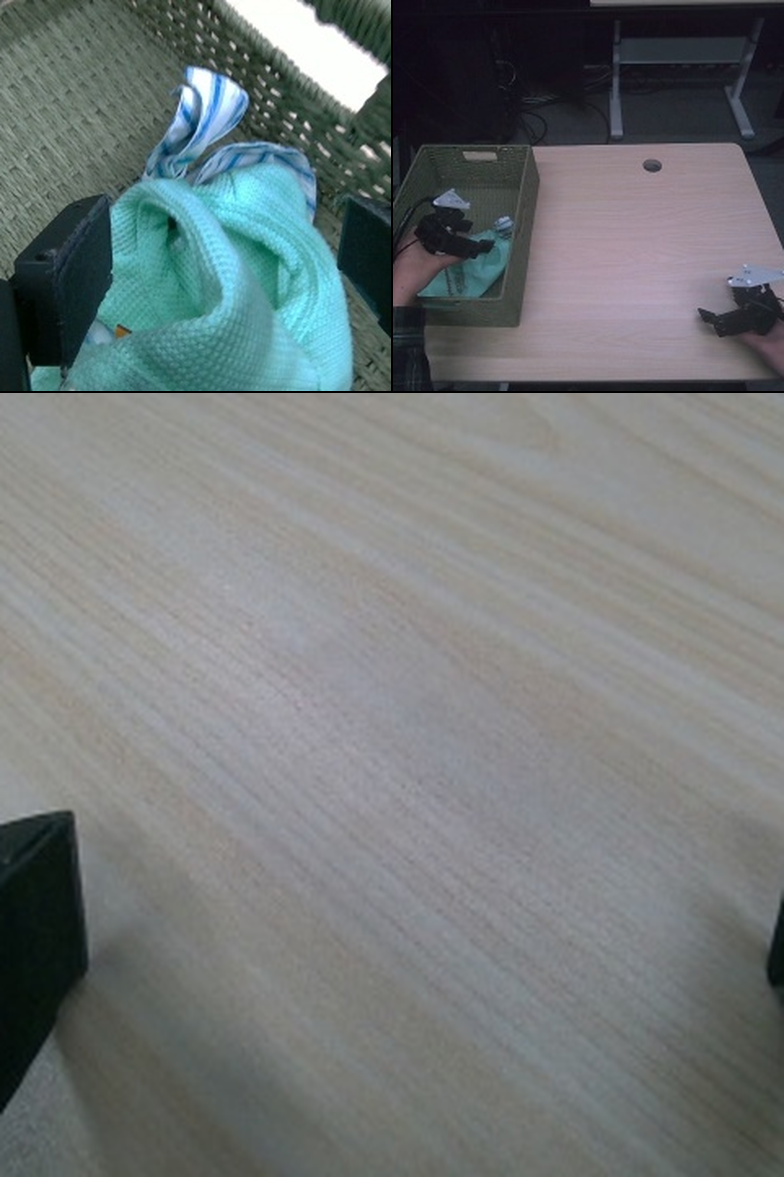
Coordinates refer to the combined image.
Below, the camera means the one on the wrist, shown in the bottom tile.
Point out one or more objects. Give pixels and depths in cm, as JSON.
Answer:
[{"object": "bare wooden table", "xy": [400, 688], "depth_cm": 11.8}]

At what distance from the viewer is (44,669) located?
0.116 m

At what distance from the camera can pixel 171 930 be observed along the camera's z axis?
0.321 feet

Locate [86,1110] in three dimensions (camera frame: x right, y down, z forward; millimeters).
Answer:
(-38, 41, 87)

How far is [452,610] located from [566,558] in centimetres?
2.5

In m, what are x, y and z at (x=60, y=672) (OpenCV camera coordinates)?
(-0.056, -0.019, 0.116)

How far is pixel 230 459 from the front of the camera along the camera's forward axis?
140mm

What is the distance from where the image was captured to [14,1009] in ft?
0.206

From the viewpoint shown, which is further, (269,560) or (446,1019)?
(269,560)

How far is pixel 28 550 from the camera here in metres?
0.127

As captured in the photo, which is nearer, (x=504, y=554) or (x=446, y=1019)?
(x=446, y=1019)

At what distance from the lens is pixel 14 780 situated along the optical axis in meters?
0.106

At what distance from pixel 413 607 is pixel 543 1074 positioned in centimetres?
7.8

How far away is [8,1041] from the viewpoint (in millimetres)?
62

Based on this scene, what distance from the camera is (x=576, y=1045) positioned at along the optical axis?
94 millimetres

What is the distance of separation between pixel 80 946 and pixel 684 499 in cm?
13.4

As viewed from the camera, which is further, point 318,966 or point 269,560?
point 269,560
